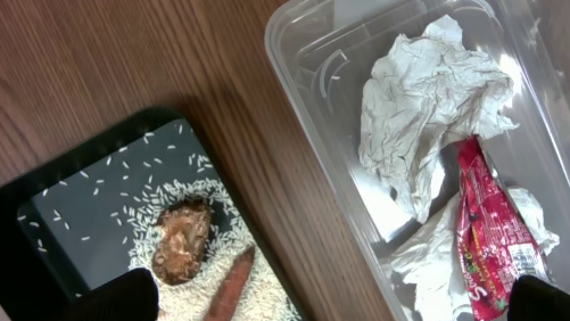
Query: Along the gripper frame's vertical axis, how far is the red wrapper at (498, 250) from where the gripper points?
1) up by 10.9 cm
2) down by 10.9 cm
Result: 2)
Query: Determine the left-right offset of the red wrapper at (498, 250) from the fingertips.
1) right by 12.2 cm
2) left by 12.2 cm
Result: 1)
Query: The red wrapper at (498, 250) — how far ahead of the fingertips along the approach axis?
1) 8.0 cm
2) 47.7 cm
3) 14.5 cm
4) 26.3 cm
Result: 3)
